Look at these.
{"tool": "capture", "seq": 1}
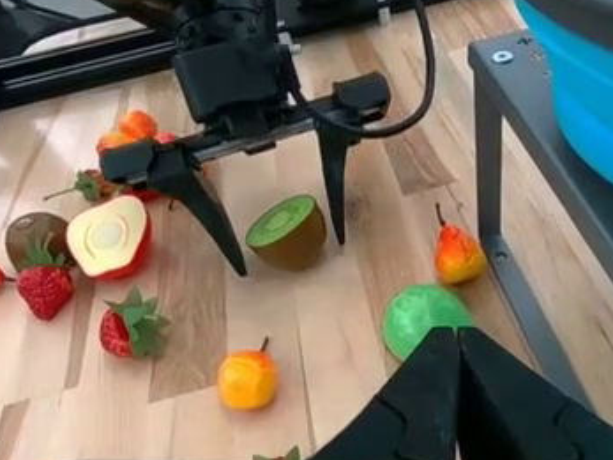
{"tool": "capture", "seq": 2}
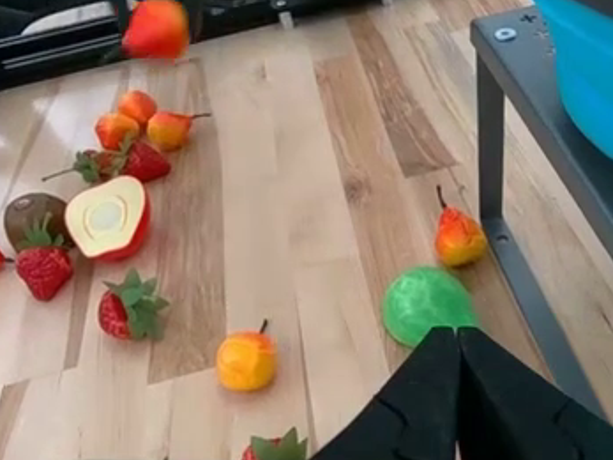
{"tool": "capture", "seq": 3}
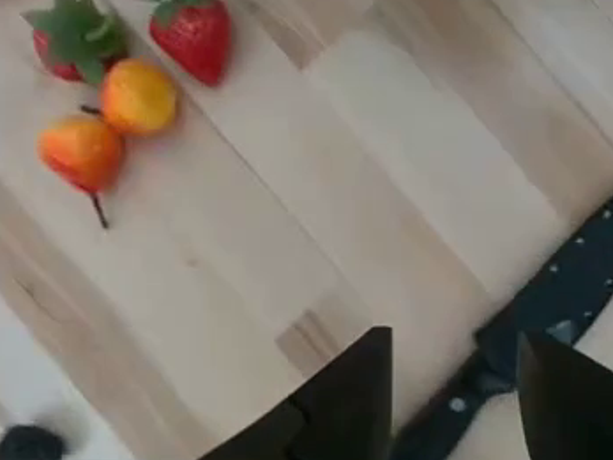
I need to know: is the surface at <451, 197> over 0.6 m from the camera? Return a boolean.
false
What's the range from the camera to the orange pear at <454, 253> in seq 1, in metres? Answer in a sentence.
From the look of it, the orange pear at <454, 253> in seq 1 is 0.329 m from the camera.
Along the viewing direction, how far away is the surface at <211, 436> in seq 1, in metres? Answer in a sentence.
The distance between the lens and the surface at <211, 436> in seq 1 is 0.313 m.
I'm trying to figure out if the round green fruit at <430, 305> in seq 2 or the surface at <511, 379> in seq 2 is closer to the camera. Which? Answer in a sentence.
Of the two, the round green fruit at <430, 305> in seq 2 and the surface at <511, 379> in seq 2, the one nearest the camera is the surface at <511, 379> in seq 2.
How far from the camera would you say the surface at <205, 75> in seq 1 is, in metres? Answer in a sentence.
The image puts the surface at <205, 75> in seq 1 at a depth of 0.337 m.
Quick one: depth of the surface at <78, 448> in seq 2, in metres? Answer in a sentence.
Looking through the camera, the surface at <78, 448> in seq 2 is about 0.321 m away.
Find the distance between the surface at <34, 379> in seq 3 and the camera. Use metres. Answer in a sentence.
The camera is separated from the surface at <34, 379> in seq 3 by 0.295 m.
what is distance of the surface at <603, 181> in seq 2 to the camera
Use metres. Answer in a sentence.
Along the camera's viewing axis, the surface at <603, 181> in seq 2 is 0.171 m out.
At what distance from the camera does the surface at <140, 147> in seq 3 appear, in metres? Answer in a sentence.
The surface at <140, 147> in seq 3 appears at a camera distance of 0.275 m.
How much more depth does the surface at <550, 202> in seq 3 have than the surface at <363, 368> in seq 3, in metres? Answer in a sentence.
Subtracting the depth of the surface at <363, 368> in seq 3 from that of the surface at <550, 202> in seq 3 gives 0.145 m.
